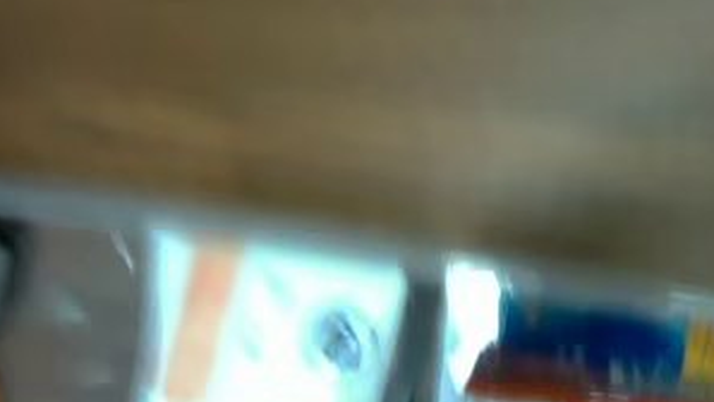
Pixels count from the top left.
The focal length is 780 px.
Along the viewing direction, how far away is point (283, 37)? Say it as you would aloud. twenty-eight centimetres
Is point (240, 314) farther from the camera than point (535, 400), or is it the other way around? point (240, 314)
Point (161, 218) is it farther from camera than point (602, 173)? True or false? true
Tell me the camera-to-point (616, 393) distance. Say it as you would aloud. eighteen centimetres
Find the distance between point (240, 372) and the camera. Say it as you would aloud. twenty-three centimetres
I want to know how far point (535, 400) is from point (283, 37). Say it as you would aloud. fifteen centimetres
